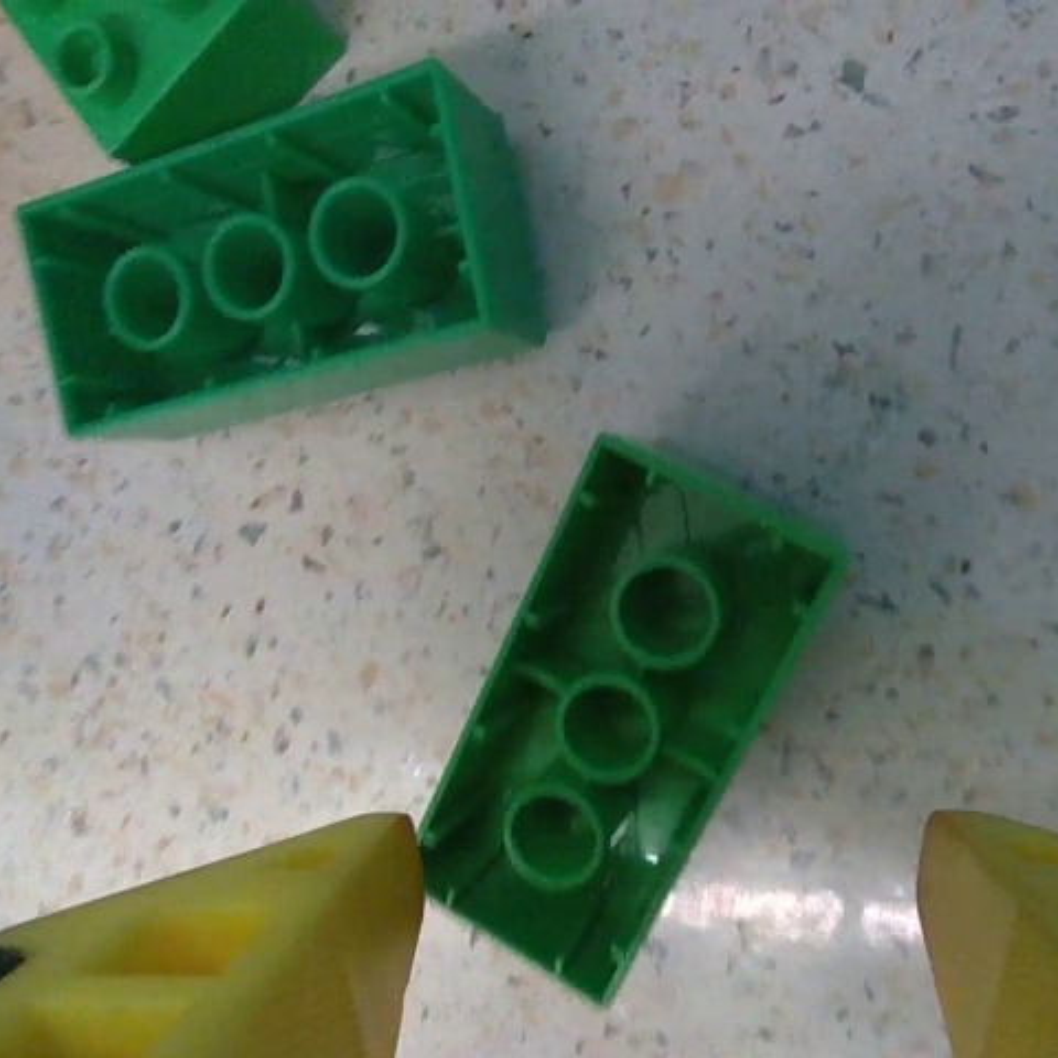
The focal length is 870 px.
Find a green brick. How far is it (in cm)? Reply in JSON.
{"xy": [675, 605], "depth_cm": 10.7}
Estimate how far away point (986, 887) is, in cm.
7.6
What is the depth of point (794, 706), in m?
0.120
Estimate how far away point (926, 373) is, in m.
0.112
